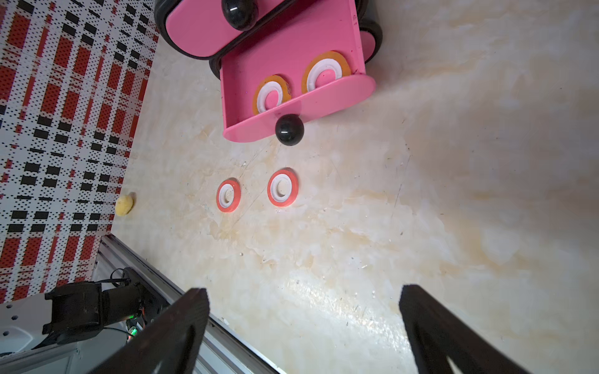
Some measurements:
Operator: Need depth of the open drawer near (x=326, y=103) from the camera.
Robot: 0.206 m
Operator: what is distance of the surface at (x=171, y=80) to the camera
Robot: 0.570 m
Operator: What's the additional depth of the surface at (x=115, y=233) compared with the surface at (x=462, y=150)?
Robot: 0.379 m
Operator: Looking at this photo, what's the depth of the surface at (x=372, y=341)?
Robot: 0.229 m
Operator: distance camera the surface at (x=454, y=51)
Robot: 0.232 m
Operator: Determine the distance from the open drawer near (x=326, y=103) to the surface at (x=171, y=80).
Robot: 0.556 m
